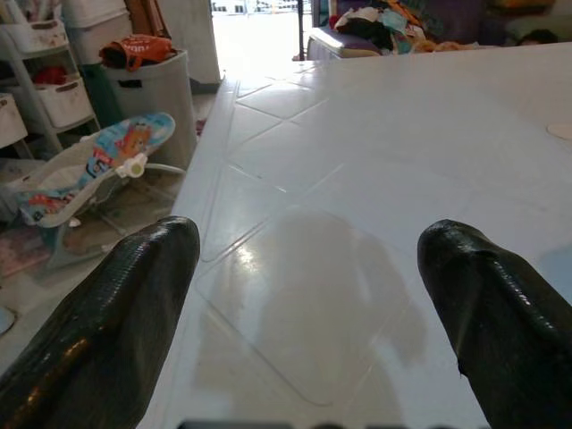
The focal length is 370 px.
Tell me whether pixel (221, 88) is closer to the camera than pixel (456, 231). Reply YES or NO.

NO

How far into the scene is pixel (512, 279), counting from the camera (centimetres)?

6.9 cm

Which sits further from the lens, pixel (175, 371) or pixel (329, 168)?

pixel (329, 168)

